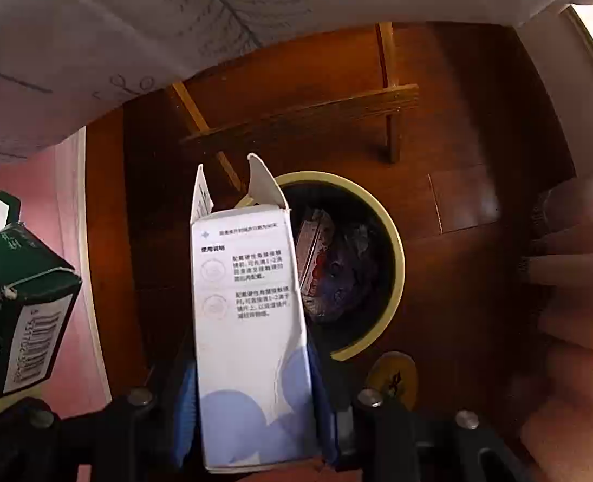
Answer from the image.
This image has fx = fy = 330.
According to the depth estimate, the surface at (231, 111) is 701 millimeters from the camera.
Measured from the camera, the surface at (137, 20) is 103 millimeters away.
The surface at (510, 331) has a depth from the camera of 558 millimeters.
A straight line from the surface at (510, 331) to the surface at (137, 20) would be 731 millimeters long.
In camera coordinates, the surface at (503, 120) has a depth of 583 millimeters.
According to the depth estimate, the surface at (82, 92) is 140 millimeters from the camera.
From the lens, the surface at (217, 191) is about 691 millimeters away.
